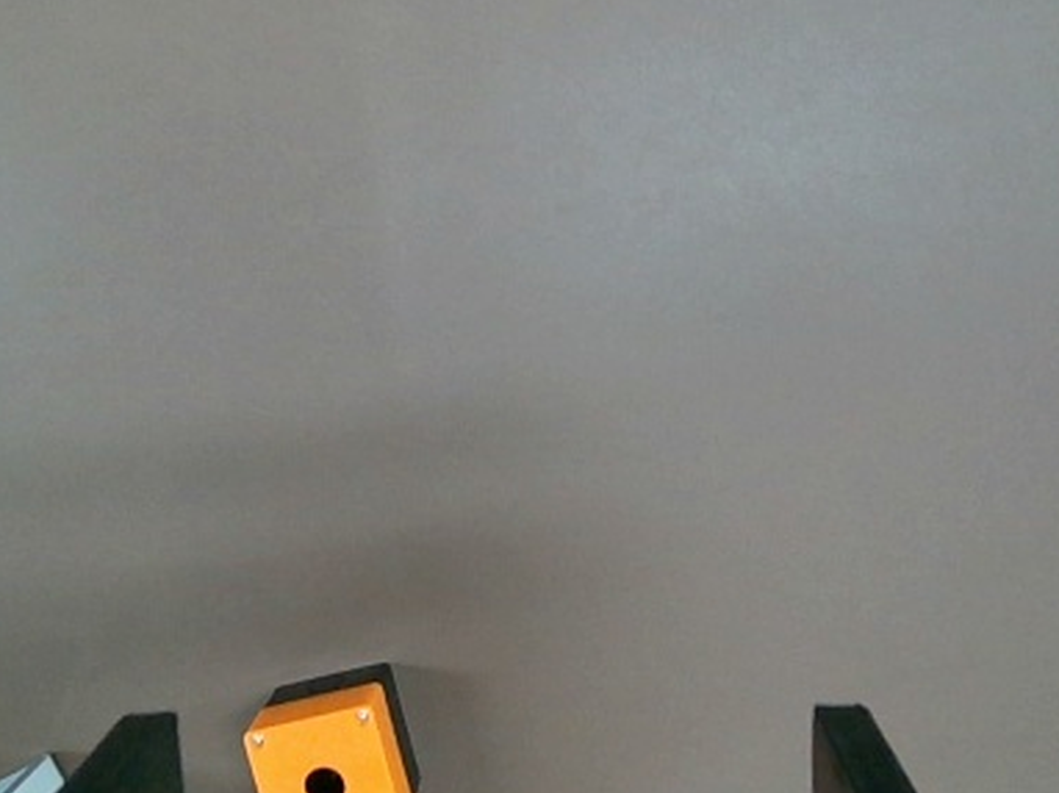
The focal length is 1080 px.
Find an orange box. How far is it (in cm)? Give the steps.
Position in the image: (331, 761)
Endpoints: (257, 787), (410, 746)
Size in pixels = √((410 - 257)² + (787 - 746)²) = 158 px
Real size ≈ 8.4 cm
Depth = focal length × real size / size in pixels = 1080 × 8.4 / 158 = 57.4 cm
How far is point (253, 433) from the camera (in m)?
0.62
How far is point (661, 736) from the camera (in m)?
0.64
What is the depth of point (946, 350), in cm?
61.5
